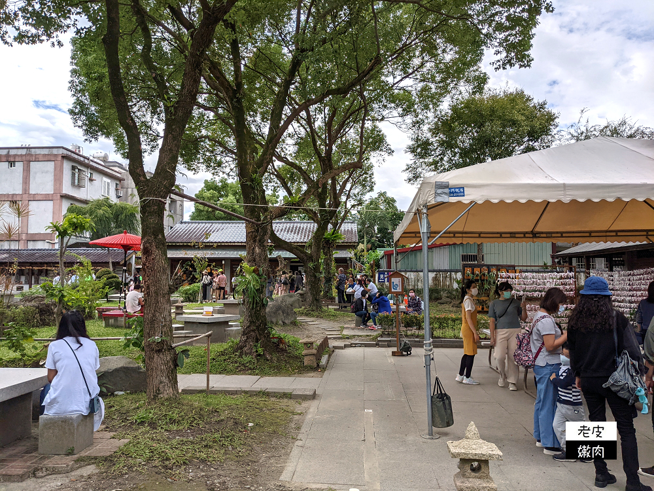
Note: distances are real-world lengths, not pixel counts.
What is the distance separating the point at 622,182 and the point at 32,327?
14019mm

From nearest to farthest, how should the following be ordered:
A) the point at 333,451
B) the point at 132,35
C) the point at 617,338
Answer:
the point at 617,338 → the point at 333,451 → the point at 132,35

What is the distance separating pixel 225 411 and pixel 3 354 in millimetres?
6432

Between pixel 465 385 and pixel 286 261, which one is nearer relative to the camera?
pixel 465 385

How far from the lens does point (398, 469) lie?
172 inches

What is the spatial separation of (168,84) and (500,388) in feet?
31.5

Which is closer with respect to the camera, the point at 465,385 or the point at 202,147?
the point at 465,385

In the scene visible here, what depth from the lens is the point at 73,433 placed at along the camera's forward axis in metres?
4.37

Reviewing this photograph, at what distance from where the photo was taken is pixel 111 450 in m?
4.51

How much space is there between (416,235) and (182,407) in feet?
18.3

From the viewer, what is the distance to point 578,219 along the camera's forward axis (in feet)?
28.9

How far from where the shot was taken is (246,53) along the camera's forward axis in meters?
12.5

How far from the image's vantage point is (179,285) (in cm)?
2445

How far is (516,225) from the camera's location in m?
9.17

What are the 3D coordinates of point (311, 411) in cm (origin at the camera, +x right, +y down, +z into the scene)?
(-22, 235, 629)

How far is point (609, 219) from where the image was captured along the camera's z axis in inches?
337

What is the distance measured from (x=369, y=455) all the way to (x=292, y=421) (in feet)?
4.72

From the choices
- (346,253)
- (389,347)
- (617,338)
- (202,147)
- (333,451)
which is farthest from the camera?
(346,253)

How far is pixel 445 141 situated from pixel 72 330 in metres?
19.6

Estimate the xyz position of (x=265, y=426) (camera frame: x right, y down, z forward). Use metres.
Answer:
(-0.77, 2.25, 5.53)

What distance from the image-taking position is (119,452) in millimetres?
4461

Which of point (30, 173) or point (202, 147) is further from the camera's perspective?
point (30, 173)

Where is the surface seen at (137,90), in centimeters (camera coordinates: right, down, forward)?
(-444, -363, 1038)
